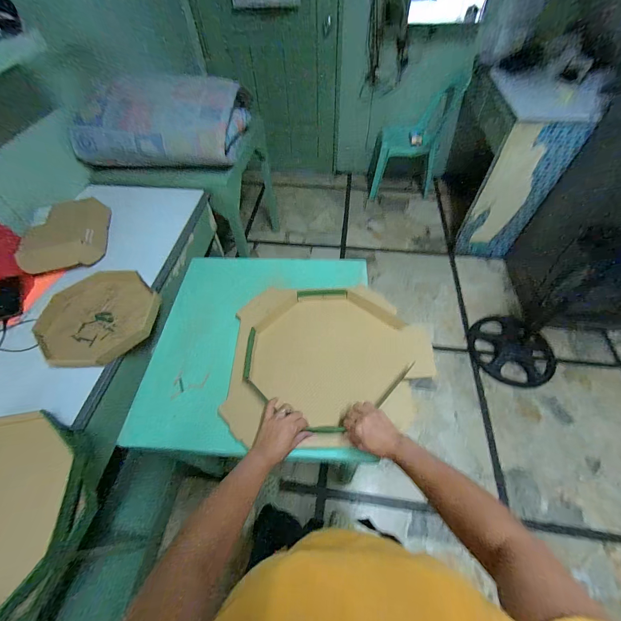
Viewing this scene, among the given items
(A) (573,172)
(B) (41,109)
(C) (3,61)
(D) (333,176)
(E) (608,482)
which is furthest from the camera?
(D) (333,176)

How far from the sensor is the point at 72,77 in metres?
0.984

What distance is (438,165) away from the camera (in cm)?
214.4

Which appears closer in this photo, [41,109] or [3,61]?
[3,61]

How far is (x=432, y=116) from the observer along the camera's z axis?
1984 mm

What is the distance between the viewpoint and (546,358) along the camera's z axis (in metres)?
1.405

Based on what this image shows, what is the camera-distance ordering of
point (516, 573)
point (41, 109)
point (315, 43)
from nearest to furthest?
point (516, 573) → point (41, 109) → point (315, 43)

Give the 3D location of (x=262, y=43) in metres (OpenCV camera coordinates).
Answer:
(-0.311, -1.739, 1.842)

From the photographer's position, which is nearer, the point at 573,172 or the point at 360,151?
the point at 573,172

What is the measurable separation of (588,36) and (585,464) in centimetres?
205.3

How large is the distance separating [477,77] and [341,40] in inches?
35.47

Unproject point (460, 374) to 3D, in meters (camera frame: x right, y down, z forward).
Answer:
(0.742, 0.315, 1.396)

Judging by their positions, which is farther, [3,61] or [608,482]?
[608,482]

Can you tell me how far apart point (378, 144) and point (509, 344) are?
5.541 ft

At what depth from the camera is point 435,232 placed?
2002mm

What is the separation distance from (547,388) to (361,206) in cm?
163.1

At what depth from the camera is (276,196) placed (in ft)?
6.601

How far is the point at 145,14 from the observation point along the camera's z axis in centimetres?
113.0

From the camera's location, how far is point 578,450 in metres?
1.192

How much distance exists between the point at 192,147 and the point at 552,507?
200.5 centimetres

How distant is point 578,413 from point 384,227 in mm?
1482

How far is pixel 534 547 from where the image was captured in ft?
1.009

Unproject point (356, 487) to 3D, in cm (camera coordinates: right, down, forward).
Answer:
(19.8, 75.4, 120.5)
